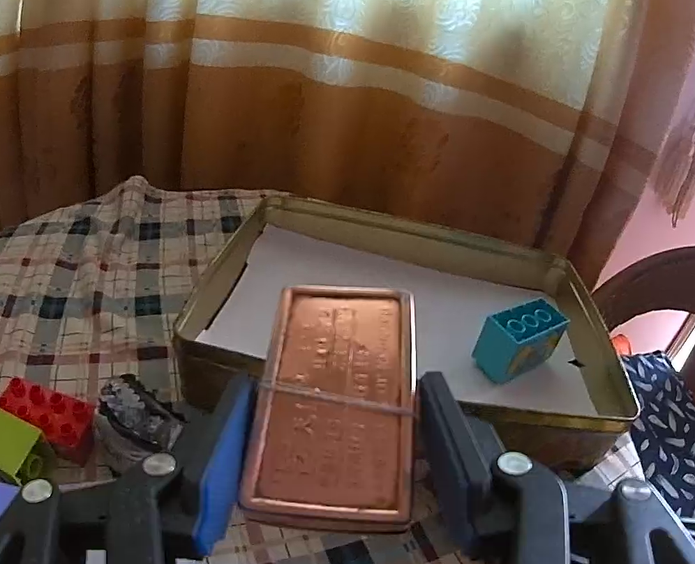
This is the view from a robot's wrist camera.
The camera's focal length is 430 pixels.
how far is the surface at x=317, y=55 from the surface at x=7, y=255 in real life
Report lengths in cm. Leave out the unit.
39.9

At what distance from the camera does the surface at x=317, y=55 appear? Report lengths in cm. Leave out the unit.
45.6

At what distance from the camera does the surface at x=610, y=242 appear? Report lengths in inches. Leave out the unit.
20.0

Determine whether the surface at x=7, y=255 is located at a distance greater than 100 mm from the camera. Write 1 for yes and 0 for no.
1

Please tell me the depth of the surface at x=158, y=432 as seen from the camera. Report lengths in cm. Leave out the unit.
18.7

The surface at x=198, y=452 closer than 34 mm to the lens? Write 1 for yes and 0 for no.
0

